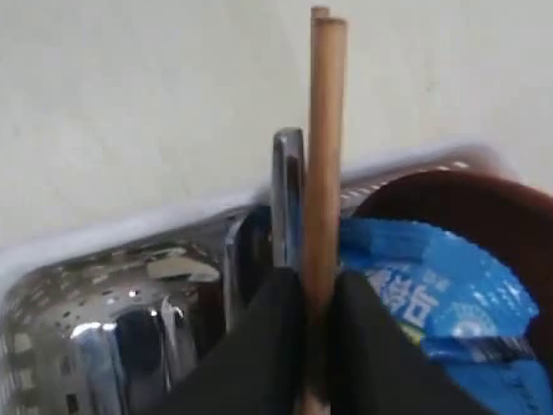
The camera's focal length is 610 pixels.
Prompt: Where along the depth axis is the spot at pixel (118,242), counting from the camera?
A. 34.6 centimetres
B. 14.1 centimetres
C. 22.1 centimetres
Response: C. 22.1 centimetres

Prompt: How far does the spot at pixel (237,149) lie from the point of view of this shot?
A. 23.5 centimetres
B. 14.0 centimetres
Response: A. 23.5 centimetres

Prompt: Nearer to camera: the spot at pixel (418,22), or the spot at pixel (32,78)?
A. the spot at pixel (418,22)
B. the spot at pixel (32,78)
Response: B. the spot at pixel (32,78)

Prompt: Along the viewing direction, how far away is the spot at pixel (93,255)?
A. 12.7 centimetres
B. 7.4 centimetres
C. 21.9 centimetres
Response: C. 21.9 centimetres

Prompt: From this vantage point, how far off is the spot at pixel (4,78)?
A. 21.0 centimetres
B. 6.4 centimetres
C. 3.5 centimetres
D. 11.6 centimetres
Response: A. 21.0 centimetres

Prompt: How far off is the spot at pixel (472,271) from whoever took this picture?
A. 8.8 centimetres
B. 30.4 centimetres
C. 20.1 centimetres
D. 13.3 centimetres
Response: D. 13.3 centimetres

